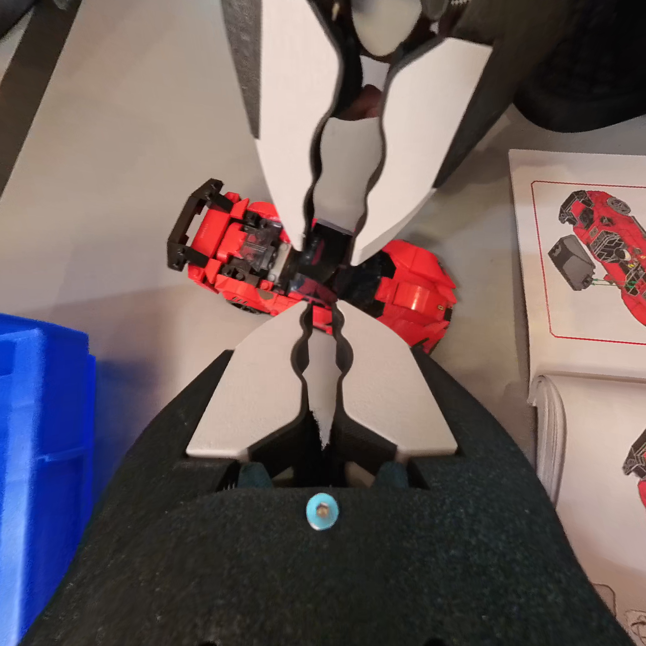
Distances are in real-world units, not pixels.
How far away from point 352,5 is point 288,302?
0.12m

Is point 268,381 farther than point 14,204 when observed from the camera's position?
No

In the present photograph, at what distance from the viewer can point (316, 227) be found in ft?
0.52

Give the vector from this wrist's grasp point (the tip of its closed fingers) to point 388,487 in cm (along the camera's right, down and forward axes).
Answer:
(1.4, 4.3, -8.8)

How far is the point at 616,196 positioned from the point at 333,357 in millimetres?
241

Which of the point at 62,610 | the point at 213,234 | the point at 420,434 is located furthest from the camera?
the point at 213,234

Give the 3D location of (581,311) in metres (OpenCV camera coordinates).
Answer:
(0.171, -0.007, 0.179)

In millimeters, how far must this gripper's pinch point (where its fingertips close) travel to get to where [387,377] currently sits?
69

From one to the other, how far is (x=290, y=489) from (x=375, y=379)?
41mm

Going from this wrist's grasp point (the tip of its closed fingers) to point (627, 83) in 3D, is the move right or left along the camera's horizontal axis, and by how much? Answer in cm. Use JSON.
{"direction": "right", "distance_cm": 22.7}

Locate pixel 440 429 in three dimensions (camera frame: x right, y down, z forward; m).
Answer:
(0.029, 0.027, 0.068)

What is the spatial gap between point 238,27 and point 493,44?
78 millimetres

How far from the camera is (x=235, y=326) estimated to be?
19.3 centimetres

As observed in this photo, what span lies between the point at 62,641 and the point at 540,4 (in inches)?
6.39

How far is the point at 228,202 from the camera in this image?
174mm

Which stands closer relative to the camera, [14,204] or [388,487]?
[388,487]

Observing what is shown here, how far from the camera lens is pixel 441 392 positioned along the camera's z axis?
7.8 centimetres

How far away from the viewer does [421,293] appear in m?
0.16

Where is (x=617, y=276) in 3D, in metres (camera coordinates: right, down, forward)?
(0.200, -0.031, 0.184)

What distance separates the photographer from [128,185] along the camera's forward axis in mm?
223

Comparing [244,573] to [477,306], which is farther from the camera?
[477,306]

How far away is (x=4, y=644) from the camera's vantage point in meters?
0.10

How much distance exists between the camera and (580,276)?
0.19m

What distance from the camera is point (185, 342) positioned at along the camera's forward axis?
19.1 cm

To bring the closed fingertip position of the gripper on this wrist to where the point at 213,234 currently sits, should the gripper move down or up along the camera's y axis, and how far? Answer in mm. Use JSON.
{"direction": "up", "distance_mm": 48}

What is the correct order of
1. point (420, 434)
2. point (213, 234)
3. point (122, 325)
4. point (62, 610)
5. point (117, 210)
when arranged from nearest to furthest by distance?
point (62, 610) → point (420, 434) → point (213, 234) → point (122, 325) → point (117, 210)

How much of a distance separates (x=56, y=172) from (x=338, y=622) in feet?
1.12
